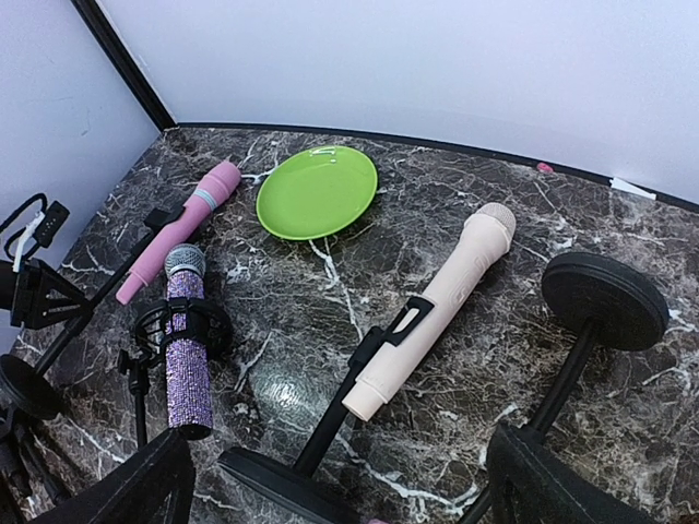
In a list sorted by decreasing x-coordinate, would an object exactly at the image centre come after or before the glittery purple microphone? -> before
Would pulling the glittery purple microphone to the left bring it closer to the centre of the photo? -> no
